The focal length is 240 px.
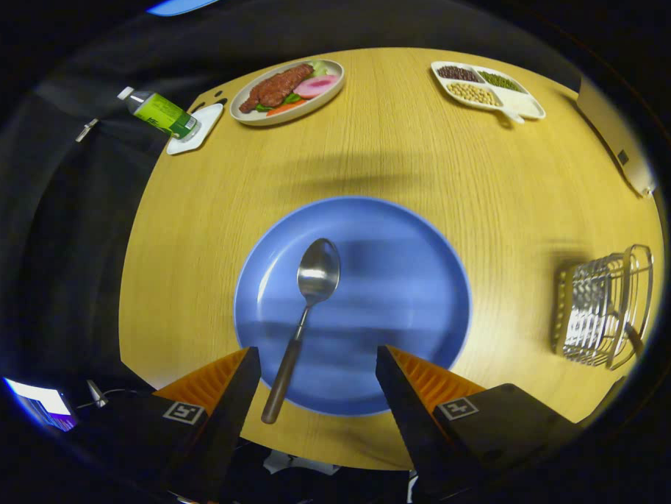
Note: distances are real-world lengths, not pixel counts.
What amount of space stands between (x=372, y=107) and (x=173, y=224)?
362 mm

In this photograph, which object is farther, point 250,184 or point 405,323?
point 250,184

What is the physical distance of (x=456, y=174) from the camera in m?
0.218

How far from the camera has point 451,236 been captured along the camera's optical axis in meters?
0.205

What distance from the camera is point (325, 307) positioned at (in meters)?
0.213

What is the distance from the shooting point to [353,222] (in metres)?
0.224

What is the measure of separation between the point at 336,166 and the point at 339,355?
0.226 m

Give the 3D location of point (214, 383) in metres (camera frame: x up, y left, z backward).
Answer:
(-0.072, 0.057, -0.088)

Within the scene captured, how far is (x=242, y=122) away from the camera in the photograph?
0.319m

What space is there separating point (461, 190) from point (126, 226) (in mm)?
942

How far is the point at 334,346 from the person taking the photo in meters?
0.199

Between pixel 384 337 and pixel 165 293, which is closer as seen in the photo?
pixel 384 337

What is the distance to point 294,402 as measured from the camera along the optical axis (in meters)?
0.170

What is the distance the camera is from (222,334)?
9.56 inches

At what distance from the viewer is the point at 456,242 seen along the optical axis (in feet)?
0.663

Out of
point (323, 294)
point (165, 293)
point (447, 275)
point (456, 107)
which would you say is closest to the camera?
point (447, 275)

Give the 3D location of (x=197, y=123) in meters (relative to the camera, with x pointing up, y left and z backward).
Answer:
(0.312, 0.277, -0.369)

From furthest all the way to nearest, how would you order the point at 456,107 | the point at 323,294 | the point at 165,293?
the point at 165,293, the point at 456,107, the point at 323,294

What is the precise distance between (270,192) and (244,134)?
0.165 meters

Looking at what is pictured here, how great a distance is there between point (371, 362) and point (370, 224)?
0.463ft

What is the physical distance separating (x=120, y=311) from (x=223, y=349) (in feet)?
1.031

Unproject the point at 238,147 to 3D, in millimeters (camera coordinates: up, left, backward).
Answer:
(191, 149, -324)

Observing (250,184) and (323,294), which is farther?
(250,184)
